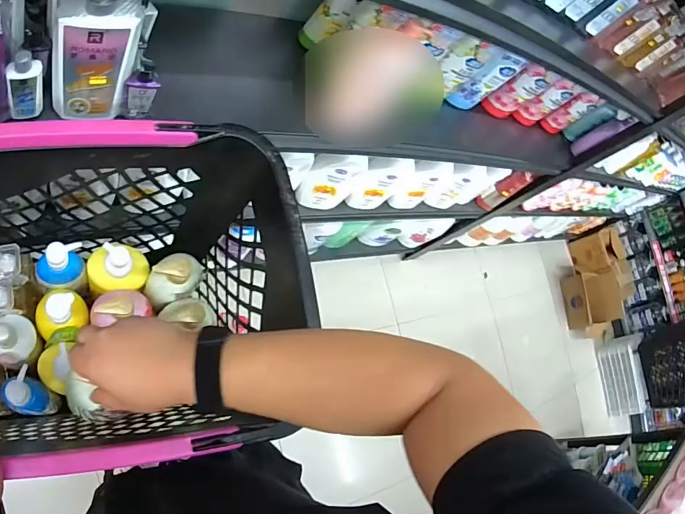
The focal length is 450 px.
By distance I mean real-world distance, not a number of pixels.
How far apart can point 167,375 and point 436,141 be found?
0.845 m

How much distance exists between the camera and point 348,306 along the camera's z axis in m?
1.636

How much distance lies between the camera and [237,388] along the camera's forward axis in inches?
12.43

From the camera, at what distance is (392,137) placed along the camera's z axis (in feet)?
3.065

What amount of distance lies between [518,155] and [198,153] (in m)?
0.914

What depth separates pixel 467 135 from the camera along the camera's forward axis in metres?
1.029

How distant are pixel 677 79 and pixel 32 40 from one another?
4.676 feet

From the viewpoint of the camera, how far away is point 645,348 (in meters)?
2.167

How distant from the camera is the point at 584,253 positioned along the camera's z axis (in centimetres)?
233.0

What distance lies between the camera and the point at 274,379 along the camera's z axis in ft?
1.019

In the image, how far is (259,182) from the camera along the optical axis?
554mm

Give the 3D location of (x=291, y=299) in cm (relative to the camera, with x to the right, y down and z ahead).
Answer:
(-6.0, 5.0, 51.9)

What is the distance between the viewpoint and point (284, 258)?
53.3cm

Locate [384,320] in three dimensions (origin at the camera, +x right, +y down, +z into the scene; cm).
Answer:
(15.8, 24.1, 167.5)

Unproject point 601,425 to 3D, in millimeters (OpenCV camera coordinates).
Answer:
(1656, 1038, 2322)
